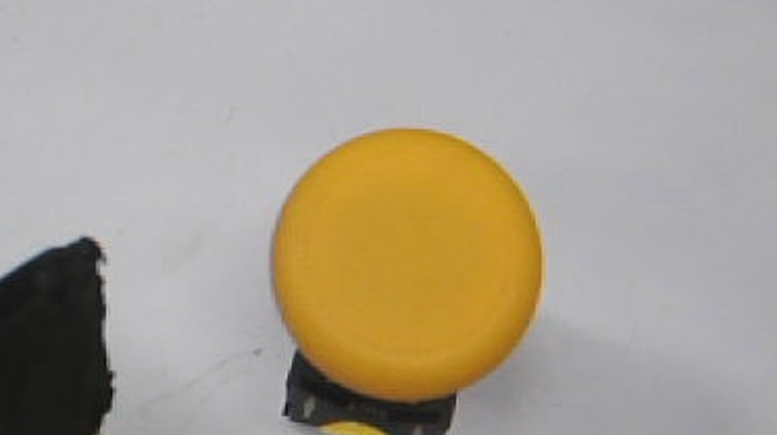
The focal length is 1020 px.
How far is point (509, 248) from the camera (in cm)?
14.5
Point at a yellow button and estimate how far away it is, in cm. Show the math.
Position in the image: (409, 240)
Opposite edges: (407, 130), (407, 400)
Size in the image = 400 - 130 = 270 px
True size ~ 3.8 cm
Depth = focal length * true size / size in the image = 1020 * 3.8 / 270 = 14.4 cm
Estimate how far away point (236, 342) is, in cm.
20.7
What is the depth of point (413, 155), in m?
0.149
